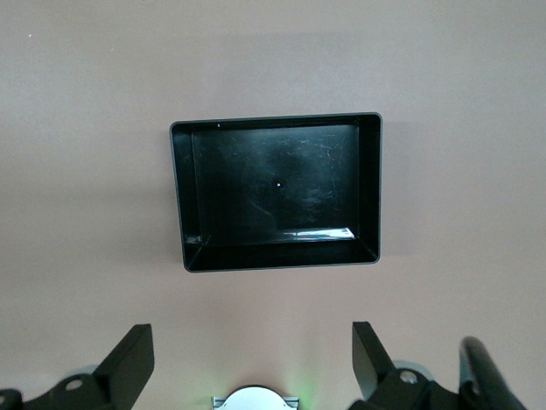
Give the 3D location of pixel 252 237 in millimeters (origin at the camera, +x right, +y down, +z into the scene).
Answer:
(-40, 64, 657)

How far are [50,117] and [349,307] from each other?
67.3cm

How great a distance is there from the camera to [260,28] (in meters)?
0.58

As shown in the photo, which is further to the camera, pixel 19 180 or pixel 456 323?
pixel 456 323

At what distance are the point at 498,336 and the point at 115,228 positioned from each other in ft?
2.67

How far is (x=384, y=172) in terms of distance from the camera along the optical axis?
63.3cm

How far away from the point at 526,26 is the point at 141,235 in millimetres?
789

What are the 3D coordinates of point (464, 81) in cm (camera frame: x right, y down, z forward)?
(34.2, -22.1, 59.8)

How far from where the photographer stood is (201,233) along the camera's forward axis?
2.132 feet

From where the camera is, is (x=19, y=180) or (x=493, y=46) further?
(x=19, y=180)

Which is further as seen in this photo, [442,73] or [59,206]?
[59,206]

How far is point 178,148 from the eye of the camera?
541 mm

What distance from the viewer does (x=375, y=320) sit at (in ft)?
2.28

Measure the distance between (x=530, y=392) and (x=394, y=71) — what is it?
0.74m

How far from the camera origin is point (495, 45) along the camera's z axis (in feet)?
1.92

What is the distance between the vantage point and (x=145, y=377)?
0.14 metres

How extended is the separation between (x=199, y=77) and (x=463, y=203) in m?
0.55

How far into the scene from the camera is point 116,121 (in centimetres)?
61.2

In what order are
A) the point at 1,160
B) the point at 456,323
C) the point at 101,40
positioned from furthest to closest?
the point at 456,323, the point at 1,160, the point at 101,40

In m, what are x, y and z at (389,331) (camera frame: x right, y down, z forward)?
(0.243, 0.264, 0.700)

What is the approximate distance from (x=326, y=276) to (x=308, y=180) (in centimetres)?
19.7

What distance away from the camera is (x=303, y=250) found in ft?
2.03

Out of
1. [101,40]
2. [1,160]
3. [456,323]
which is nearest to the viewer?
[101,40]
